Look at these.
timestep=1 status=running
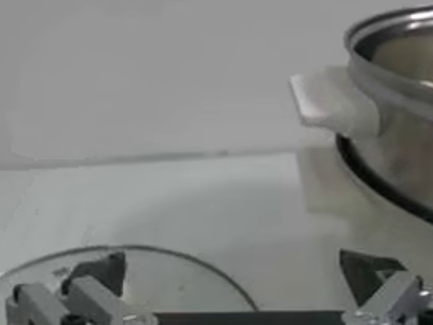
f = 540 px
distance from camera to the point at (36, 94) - 68 centimetres
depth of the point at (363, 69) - 32 centimetres
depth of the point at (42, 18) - 63 centimetres
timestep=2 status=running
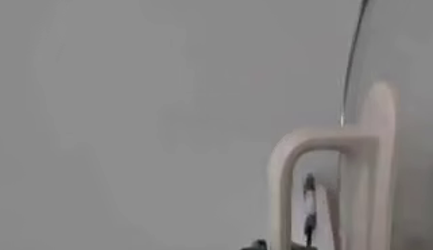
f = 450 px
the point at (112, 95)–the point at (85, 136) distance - 8 centimetres
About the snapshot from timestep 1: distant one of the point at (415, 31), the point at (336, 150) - the point at (415, 31)
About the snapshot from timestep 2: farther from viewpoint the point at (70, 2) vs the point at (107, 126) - the point at (107, 126)
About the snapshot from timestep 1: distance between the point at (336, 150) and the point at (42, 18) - 42 centimetres
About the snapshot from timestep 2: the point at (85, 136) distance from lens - 63 centimetres
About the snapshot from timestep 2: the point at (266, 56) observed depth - 55 centimetres
